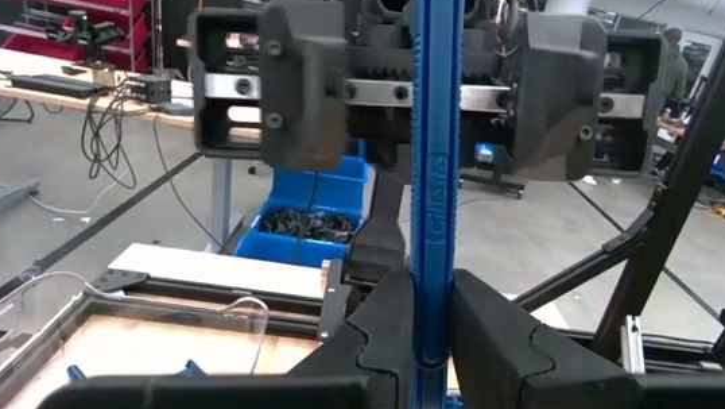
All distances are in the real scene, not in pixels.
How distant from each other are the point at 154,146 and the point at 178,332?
328.2 centimetres

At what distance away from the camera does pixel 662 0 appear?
165.31 inches

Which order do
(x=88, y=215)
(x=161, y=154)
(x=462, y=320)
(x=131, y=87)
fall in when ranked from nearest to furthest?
1. (x=462, y=320)
2. (x=131, y=87)
3. (x=88, y=215)
4. (x=161, y=154)

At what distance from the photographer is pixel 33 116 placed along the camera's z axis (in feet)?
12.254

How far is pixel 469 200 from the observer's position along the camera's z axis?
3558 mm

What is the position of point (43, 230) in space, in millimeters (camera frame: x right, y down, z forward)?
(-1590, 130, 2273)

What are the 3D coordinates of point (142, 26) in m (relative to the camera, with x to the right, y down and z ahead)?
(-1.962, -1.590, 4.058)

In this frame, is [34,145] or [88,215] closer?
[88,215]

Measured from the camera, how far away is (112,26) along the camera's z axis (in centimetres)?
242.6

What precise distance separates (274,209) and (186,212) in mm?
619

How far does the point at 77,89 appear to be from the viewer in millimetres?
1803

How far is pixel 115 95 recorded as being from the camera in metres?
1.844

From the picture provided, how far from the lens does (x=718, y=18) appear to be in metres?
4.150

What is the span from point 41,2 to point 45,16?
16.3 cm

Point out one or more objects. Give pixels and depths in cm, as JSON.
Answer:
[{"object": "blue razor", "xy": [434, 170], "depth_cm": 9.1}]

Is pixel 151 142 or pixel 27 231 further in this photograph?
pixel 151 142

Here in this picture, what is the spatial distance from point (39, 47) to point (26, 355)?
4.400 m

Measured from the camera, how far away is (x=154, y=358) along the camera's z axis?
1.773ft
